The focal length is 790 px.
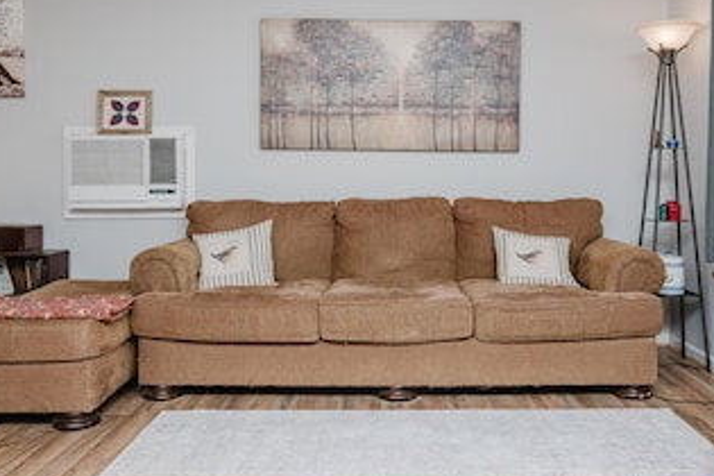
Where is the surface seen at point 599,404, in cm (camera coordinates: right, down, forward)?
(106, 73, 340)

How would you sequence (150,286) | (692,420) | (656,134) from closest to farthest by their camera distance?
1. (692,420)
2. (150,286)
3. (656,134)

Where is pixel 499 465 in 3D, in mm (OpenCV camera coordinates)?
(484, 764, 2643)

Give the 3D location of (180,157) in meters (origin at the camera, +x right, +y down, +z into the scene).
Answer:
(-1.04, -0.48, 4.73)

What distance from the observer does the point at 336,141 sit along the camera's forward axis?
4661 mm

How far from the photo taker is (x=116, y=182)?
4.76 meters

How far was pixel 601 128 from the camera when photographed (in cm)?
462

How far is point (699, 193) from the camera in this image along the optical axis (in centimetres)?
431

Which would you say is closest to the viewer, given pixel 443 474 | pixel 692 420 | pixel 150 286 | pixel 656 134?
pixel 443 474

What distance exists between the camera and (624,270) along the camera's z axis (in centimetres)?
359

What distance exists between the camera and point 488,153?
464cm

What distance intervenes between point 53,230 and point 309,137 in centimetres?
163

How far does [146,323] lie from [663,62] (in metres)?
3.02

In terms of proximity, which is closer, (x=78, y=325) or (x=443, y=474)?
(x=443, y=474)

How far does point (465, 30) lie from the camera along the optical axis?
4602 mm

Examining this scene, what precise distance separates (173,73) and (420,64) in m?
1.48

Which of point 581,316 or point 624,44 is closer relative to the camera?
point 581,316

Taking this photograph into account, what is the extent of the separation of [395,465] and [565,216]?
6.92ft

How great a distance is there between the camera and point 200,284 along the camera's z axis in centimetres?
405

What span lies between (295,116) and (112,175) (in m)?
1.15

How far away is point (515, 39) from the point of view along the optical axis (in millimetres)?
4597

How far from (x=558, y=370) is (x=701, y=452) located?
84 centimetres
